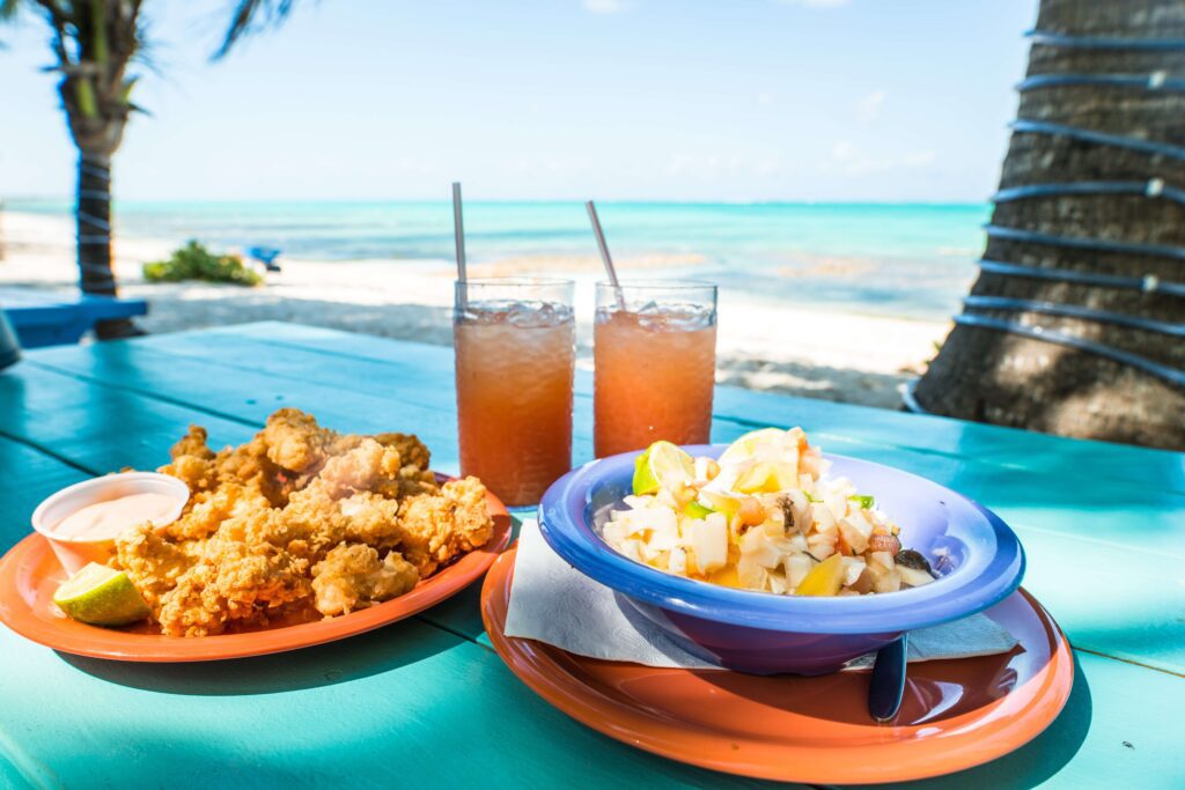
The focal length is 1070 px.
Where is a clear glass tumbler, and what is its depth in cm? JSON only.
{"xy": [514, 382], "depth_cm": 61.6}
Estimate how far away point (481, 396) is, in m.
0.62
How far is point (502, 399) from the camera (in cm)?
61.7
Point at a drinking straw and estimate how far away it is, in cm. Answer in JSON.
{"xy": [458, 242], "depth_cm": 62.1}
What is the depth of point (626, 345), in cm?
62.9
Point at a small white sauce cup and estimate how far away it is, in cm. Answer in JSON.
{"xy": [94, 495], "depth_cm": 52.5}
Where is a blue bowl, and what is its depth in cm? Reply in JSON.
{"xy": [792, 620], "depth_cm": 36.6}
